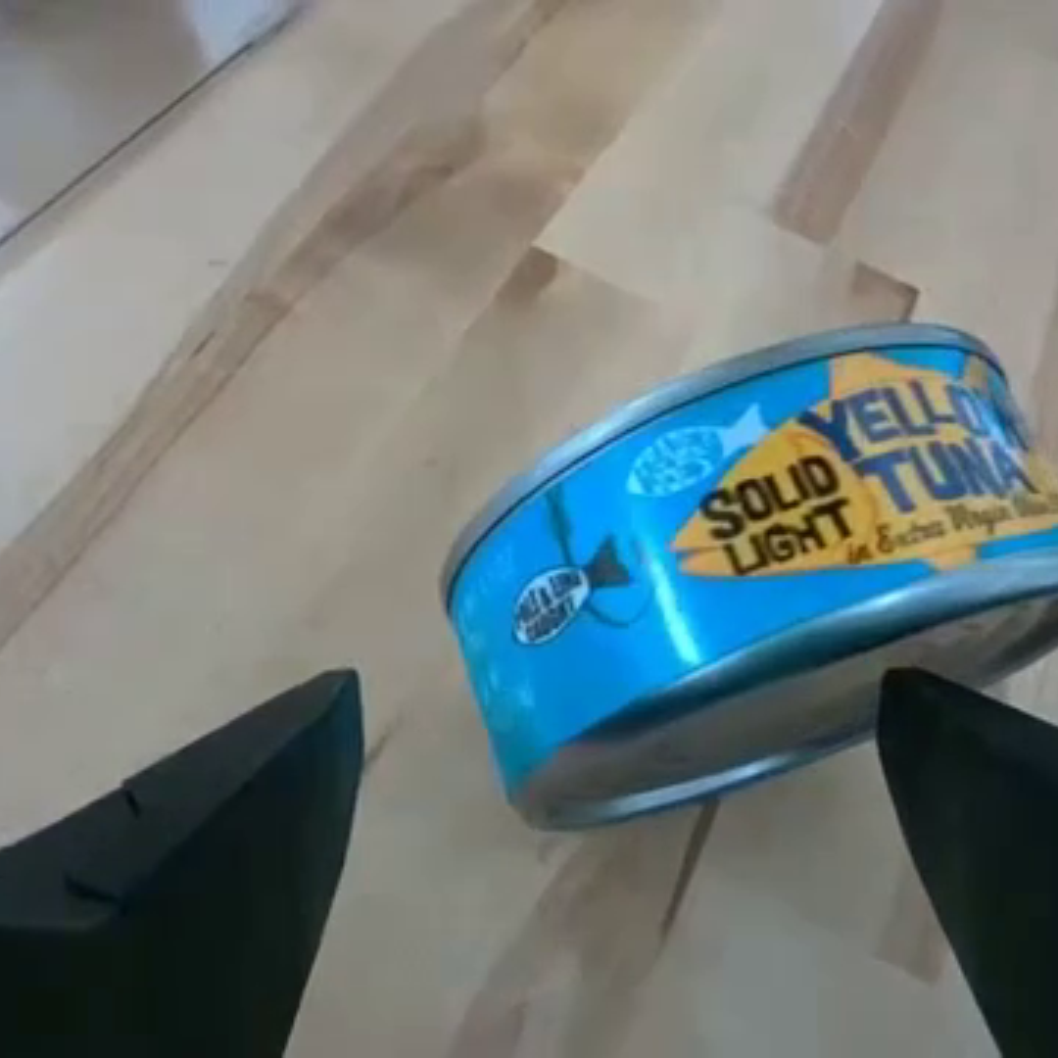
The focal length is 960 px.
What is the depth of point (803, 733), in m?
0.13
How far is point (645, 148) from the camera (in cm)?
24.8
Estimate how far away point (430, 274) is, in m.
0.21
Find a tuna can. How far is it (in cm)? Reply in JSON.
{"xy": [806, 527], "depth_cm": 9.6}
